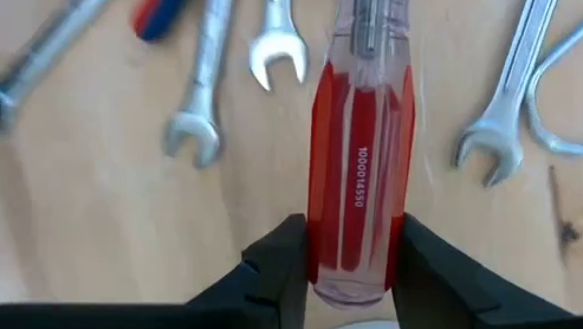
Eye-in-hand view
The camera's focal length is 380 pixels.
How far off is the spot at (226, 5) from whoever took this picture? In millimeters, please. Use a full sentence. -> In this image, the depth of the spot at (226, 5) is roughly 147 mm.
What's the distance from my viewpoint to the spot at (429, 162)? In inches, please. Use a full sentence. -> In this image, the depth of the spot at (429, 162) is roughly 5.8 in.
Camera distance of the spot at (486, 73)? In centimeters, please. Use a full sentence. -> In camera coordinates, the spot at (486, 73) has a depth of 14.0 cm.
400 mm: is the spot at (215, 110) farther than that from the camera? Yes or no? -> no
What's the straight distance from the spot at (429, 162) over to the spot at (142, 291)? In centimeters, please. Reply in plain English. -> Straight-line distance, the spot at (429, 162) to the spot at (142, 291): 13.5 cm.
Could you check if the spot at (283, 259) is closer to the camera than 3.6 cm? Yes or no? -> no
